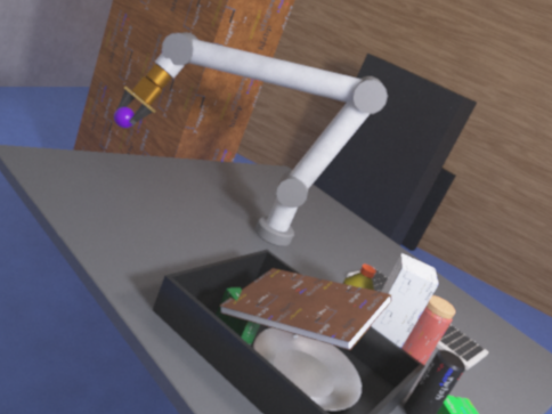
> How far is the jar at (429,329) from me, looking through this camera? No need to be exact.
104 centimeters
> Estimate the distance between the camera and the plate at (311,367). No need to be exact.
94 centimeters
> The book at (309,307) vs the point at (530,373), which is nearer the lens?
the book at (309,307)
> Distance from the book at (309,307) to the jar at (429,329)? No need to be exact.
30 centimeters
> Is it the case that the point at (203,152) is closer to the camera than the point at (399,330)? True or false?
false
